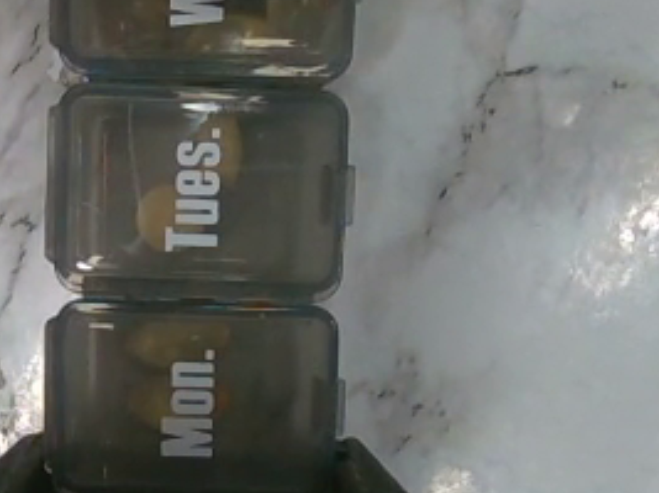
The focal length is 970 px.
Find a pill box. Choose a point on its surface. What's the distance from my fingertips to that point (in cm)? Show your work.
Where the fingertips would meet: pixel (194, 464), depth ≈ 14.9 cm
Pill box: pixel (188, 193), depth ≈ 12.8 cm
Forward = object depth − fingertip depth = 12.8 − 14.9 = -2.1 cm
Right of the fingertips ≈ 0.0 cm
Down from the fingertips ≈ -3.8 cm
Straight-line distance = √(forward² + right² + down²) = √((-2.1)² + 0.0² + (-3.8)²) = 4.3 cm
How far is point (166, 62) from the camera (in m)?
0.127
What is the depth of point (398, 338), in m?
0.151
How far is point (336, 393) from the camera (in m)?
0.131
